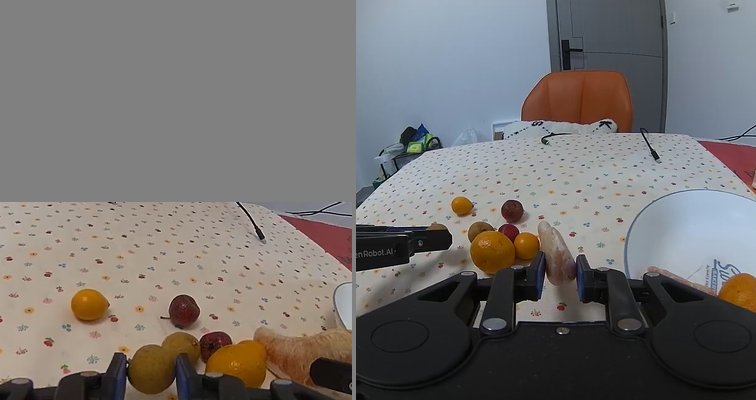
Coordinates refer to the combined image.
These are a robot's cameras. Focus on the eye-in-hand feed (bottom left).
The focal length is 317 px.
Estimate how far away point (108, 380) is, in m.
0.109
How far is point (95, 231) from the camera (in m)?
0.362
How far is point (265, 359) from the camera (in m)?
0.199
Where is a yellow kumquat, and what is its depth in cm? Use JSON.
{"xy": [90, 304], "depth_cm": 22.3}
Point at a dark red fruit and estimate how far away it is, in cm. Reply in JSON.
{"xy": [184, 311], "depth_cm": 24.1}
